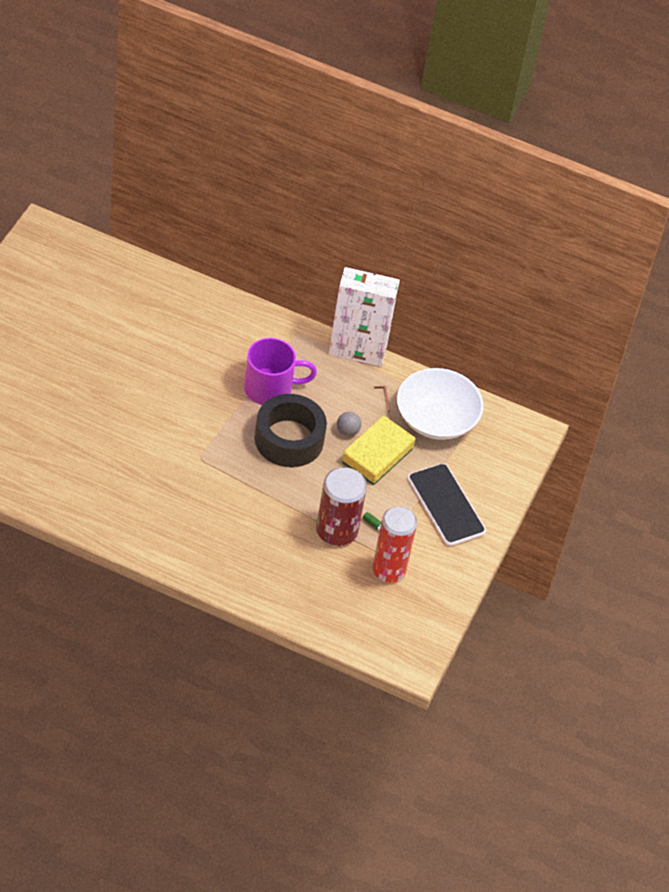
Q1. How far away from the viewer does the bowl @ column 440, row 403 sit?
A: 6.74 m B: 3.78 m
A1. B: 3.78 m

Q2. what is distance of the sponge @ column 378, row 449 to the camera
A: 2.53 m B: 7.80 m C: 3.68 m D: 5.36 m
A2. C: 3.68 m

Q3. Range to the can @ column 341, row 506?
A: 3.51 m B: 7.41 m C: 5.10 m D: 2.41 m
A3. A: 3.51 m

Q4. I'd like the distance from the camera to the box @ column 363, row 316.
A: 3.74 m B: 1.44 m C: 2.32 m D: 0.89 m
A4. A: 3.74 m

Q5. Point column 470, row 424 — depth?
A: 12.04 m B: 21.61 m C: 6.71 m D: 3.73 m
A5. D: 3.73 m

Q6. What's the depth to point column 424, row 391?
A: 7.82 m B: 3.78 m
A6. B: 3.78 m

